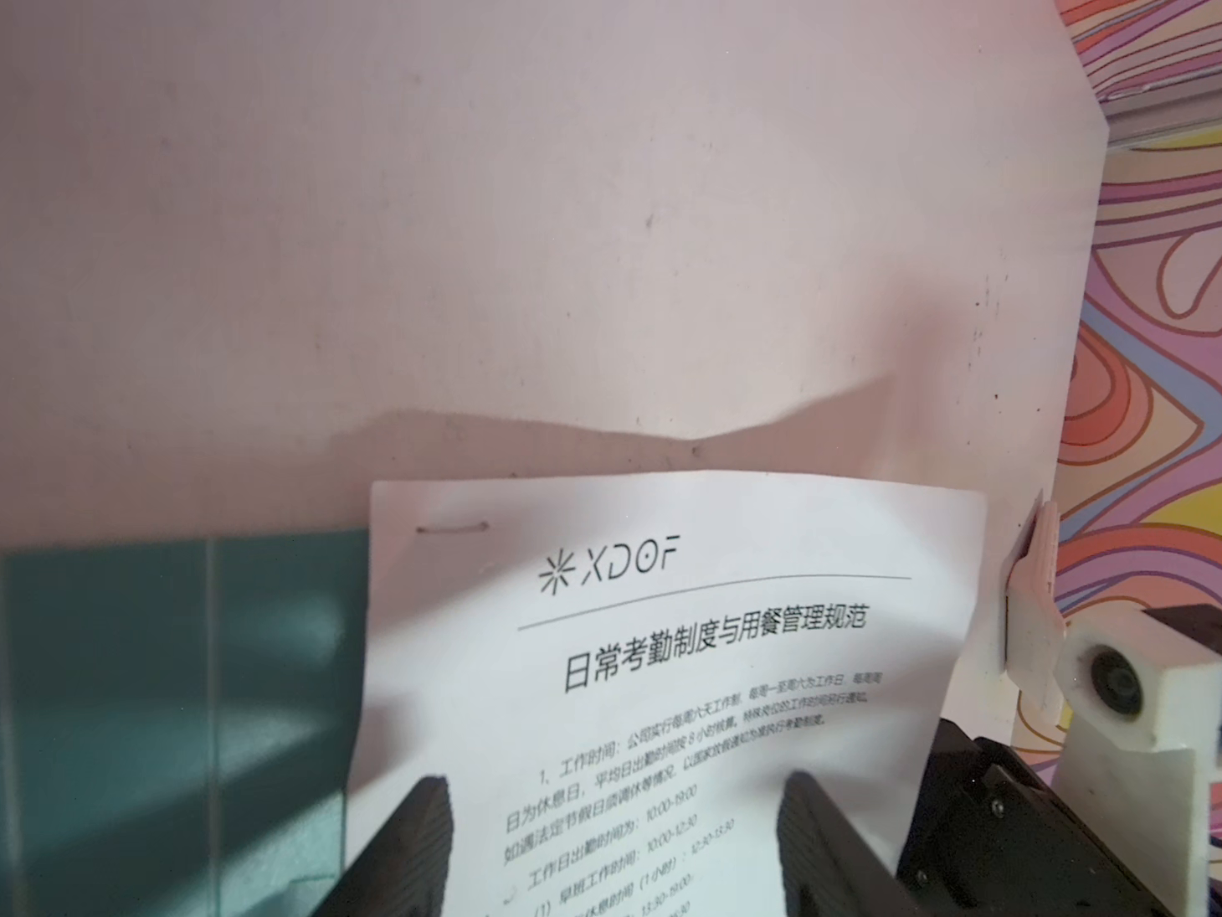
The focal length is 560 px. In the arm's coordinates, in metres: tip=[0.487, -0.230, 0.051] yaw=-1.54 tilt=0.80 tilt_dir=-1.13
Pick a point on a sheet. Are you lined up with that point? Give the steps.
Sheet: pixel (638, 643)
Spot straight below the gripper: (496, 735)
Offset right in the image ~ 0.040 m
Offset up in the image ~ 0.008 m
Image right, in the arm's axes = (cos(yaw), sin(yaw)) = (cos(-1.54), sin(-1.54)) = (0.031, -1.000)
Image up, in the arm's axes = (-sin(yaw), cos(yaw)) = (1.000, 0.031)
Move = offset right * image right + offset up * image up = 0.040 * (0.031, -1.000) + 0.008 * (1.000, 0.031) = (0.009, -0.040) m
New position = tip + move = (0.487, -0.230) + (0.009, -0.040) = (0.496, -0.270) m
Distance to move = sqrt(0.009**2 + (-0.040)**2) = 0.041 m
Lined up (within 0.02 m)? 0.041 >= 0.02, so no
